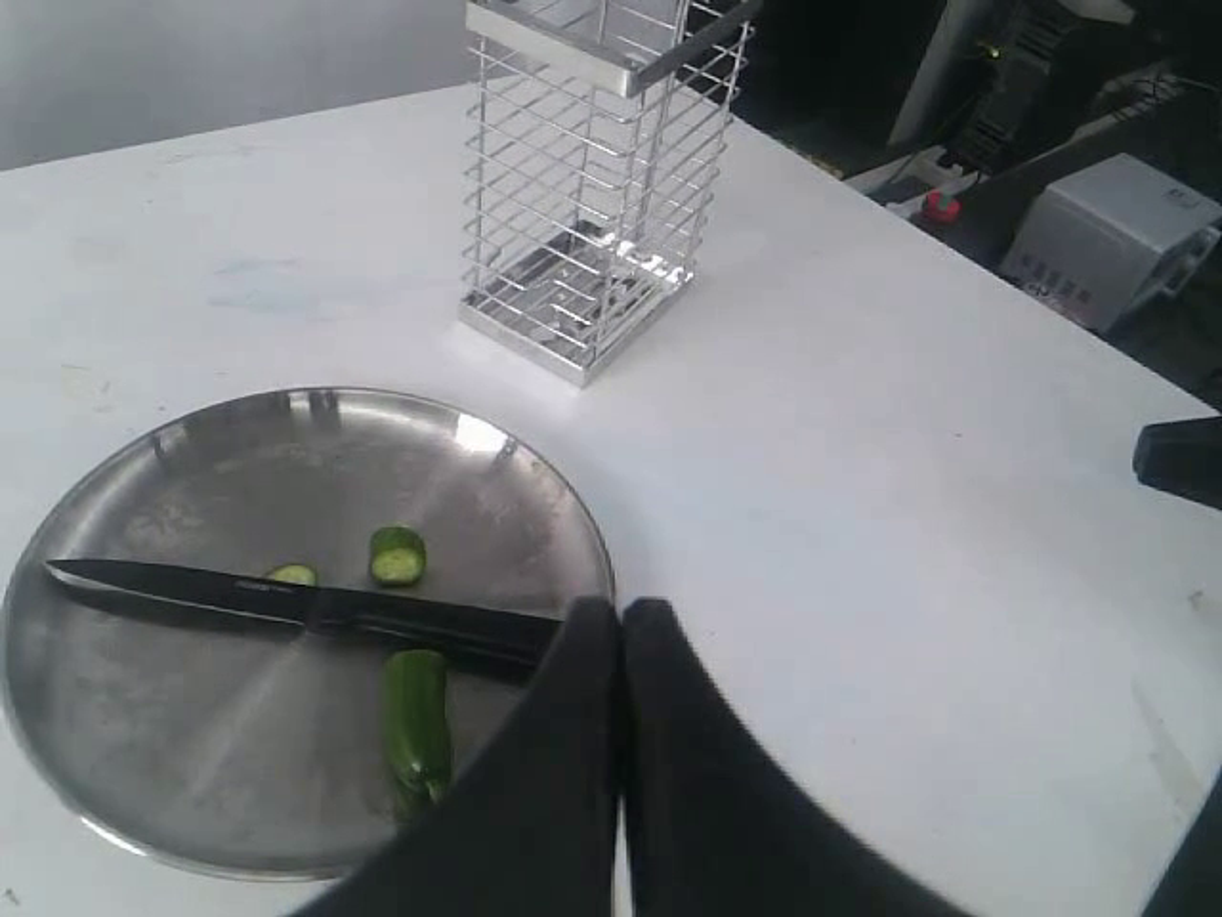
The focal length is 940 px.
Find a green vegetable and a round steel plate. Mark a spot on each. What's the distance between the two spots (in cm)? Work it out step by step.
Green vegetable: at (417, 746), depth ≈ 37.5 cm
Round steel plate: at (214, 749), depth ≈ 37.5 cm
Gap across the image ≈ 8.0 cm
Depth gap = 37.5 − 37.5 = 0.0 cm
Total distance = √(gap across the image² + depth gap²) = √(8.0² + 0.0²) = 8.0 cm
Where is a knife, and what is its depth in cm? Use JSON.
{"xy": [499, 640], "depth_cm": 42.7}
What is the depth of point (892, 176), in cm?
248.4
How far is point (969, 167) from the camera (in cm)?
259.2
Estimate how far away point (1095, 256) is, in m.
2.175
